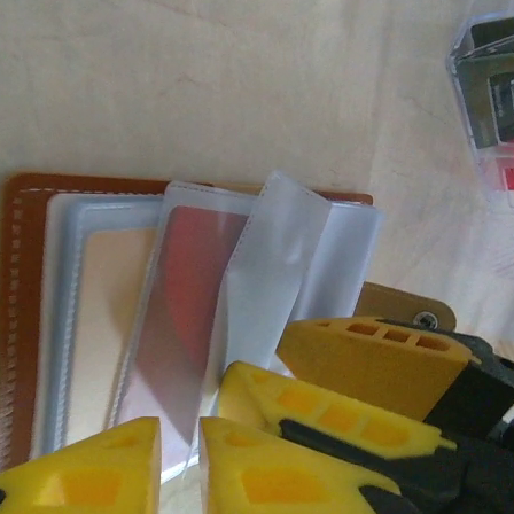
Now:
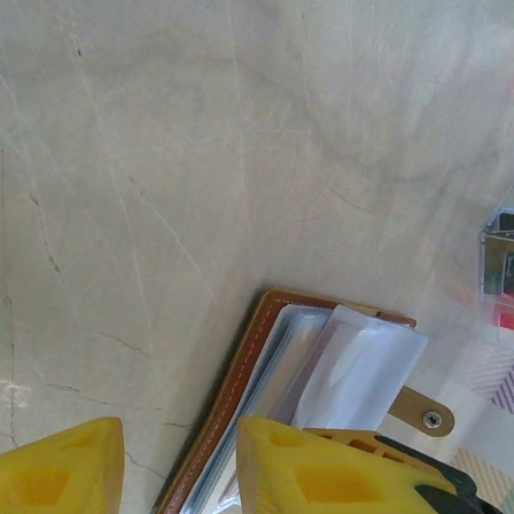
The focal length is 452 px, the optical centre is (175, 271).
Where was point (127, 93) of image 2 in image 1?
out of view
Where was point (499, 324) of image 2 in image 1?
[507, 185]
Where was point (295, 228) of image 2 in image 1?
[43, 55]
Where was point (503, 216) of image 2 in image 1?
[475, 29]
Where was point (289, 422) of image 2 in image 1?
[181, 367]
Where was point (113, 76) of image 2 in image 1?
out of view
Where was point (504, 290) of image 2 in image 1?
[500, 137]
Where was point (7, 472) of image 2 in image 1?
on the gripper
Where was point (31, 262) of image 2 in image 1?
out of view
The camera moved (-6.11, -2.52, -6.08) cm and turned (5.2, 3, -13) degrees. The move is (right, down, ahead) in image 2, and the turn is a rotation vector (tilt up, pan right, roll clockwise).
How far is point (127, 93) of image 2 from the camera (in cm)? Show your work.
In image 1: out of view, so can't triangulate
Depth ~ 9.2 cm
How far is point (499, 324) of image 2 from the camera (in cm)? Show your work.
In image 1: (507, 185)
Lens distortion: small
Without the rotation = (507, 185) rotated by (-5.2, -3, 13) degrees = (476, 300)
Disparity in y = 300 - 324 = -24 px
Pixels from centre = 300 - 271 = 29 px
Depth = (focal length * move down - pixels from centre * move ahead) / disparity = (452 * (-2.52) - 29 * (-6.08)) / (-24) = (-1139.04 - (-176.32)) / (-24) = -962.72 / (-24) = 40.1 cm
